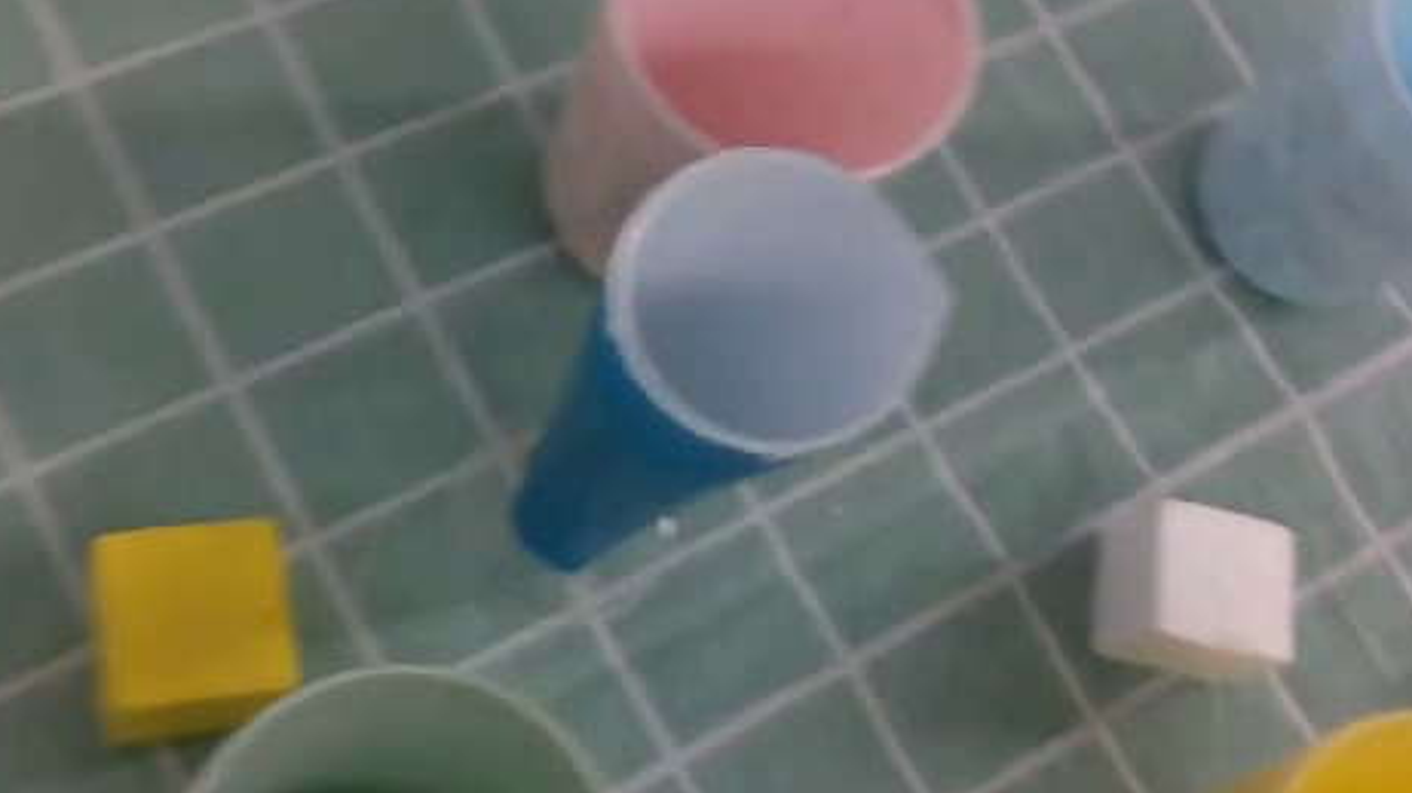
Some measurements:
1. depth from camera for the yellow cup
37.0cm
2. Measure how far the small yellow block located at [197, 638] and the yellow cup located at [1389, 785] are from each other.
23.6cm
3. The small yellow block located at [197, 638] less wide than 2cm?
No
4. How far off is the small yellow block located at [197, 638] from whoever took this picture?
36.4cm
5. Where along the depth axis is the small white block located at [1196, 583], counting from the camera?
43.2cm
